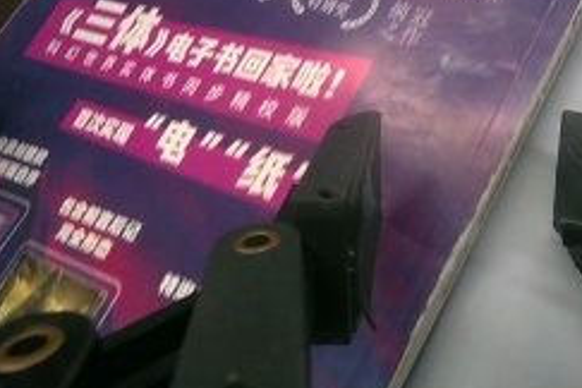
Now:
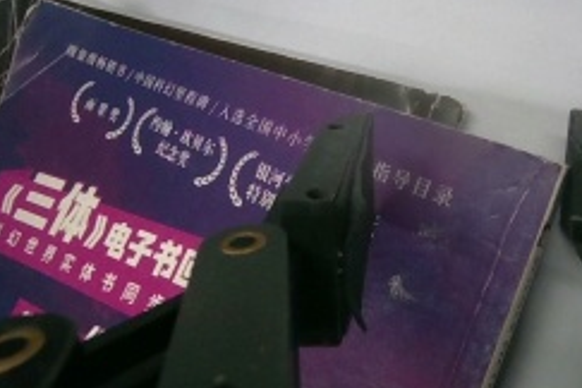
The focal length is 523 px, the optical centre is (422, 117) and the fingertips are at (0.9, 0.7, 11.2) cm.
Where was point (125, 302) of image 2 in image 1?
[185, 94]
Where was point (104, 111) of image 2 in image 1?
out of view
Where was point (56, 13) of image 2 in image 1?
out of view
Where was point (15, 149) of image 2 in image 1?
out of view
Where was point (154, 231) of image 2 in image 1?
[216, 36]
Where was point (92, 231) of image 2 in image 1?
[153, 42]
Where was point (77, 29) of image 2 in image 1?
out of view
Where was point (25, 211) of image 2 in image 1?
[84, 31]
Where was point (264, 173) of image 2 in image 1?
out of view
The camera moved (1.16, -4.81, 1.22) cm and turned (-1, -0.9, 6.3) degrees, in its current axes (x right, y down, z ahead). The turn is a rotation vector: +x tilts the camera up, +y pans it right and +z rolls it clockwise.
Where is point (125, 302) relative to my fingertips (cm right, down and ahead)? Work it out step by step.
In image 1: (185, 94)
Lens distortion: small
Without the rotation = (185, 94) rotated by (1, 0.9, -6.3) degrees = (193, 111)
Disparity in y = 111 - 302 = -191 px
Pixels from centre = 111 - 117 = -6 px
Depth = (focal length * move down - pixels from centre * move ahead) / disparity = (523 * (-4.81) - (-6) * 1.22) / (-191) = (-2515.63 - (-7.32)) / (-191) = -2508.31 / (-191) = 13.1 cm
Right of the camera = (x - centre x) * depth / focal length = (125 - 422) * 13.1 / 523 = -7.4 cm
Down from the camera = (y - centre y) * depth / focal length = (302 - 117) * 13.1 / 523 = 4.6 cm
Offset = (right, down, depth) - fingertips = (-7.4, 4.6, 13.1) - (0.9, 0.7, 11.2) = (-8.3, 3.9, 1.9) cm
If I closed now, would that point be between the fingertips? no
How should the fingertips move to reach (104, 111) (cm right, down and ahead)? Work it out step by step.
In image 1: out of view, so can't triangulate
Estimated depth ≈ 16.0 cm
Right of the camera = (x - centre x) * depth / focal length = (104 - 422) * 16.0 / 523 = -9.7 cm
Down from the camera = (y - centre y) * depth / focal length = (111 - 117) * 16.0 / 523 = -0.2 cm
Offset = (right, down, depth) - fingertips = (-9.7, -0.2, 16.0) - (0.9, 0.7, 11.2) = (-10.6, -0.9, 4.8) cm
If I closed now, would that point be between the fingertips? no
